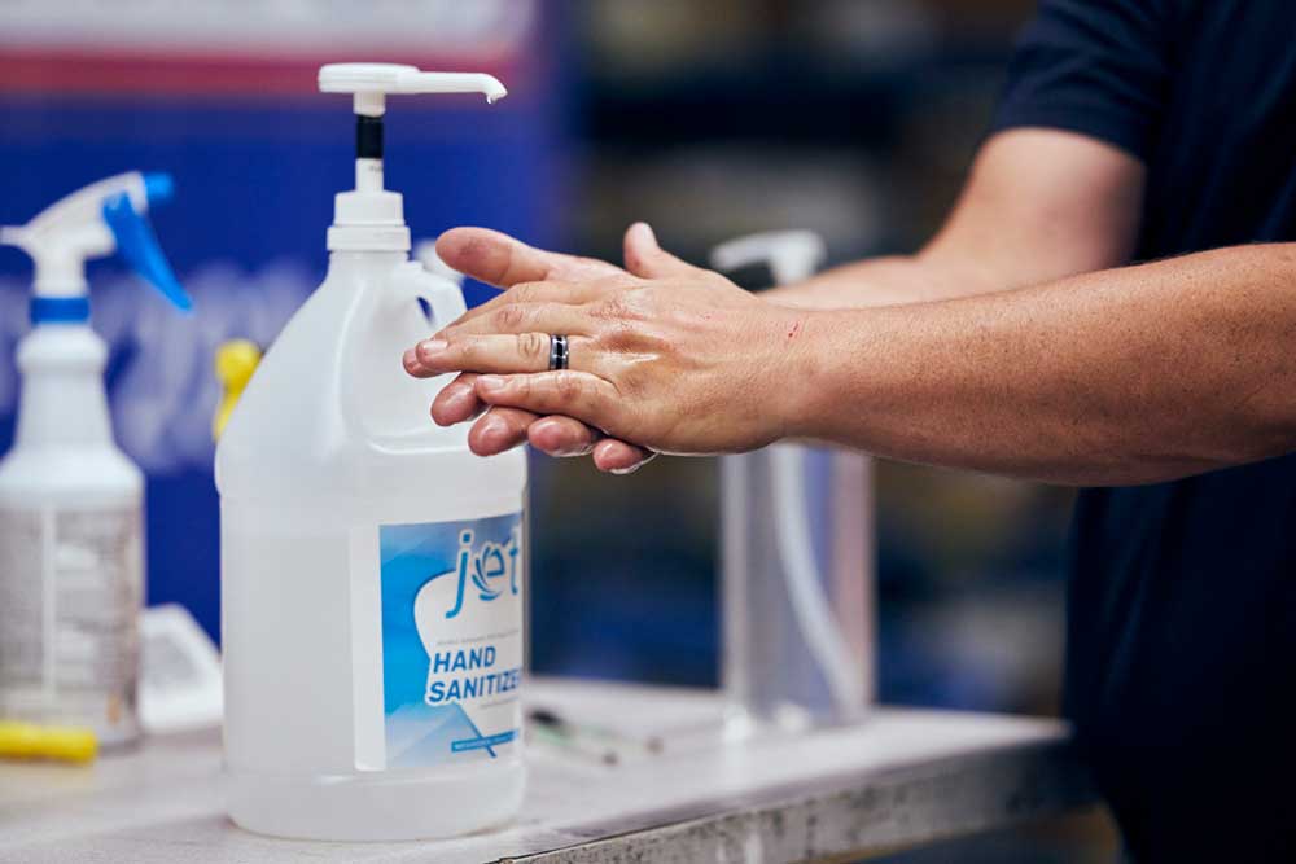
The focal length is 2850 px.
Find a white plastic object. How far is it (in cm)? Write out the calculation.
Pixel: (367, 575)
Edge pixels: (325, 68), (377, 840)
Span in the image = sqrt((377 - 325)**2 + (840 - 68)**2) = 774 px
True span ~ 38.1 cm
Distance = focal length * true span / span in the image = 2850 * 38.1 / 774 = 140.3 cm
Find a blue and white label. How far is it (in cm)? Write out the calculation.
Pixel: (451, 640)
Edge pixels: (443, 762), (459, 523)
Span in the image = sqrt((459 - 443)**2 + (762 - 523)**2) = 240 px
True span ~ 11.7 cm
Distance = focal length * true span / span in the image = 2850 * 11.7 / 240 = 138.9 cm
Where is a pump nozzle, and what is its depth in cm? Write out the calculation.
Pixel: (368, 196)
Edge pixels: (351, 249), (408, 66)
Span in the image = sqrt((408 - 351)**2 + (249 - 66)**2) = 192 px
True span ~ 9.6 cm
Distance = focal length * true span / span in the image = 2850 * 9.6 / 192 = 142.5 cm
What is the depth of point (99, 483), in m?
1.625
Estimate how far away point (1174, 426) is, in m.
1.434
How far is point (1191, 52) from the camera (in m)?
1.737
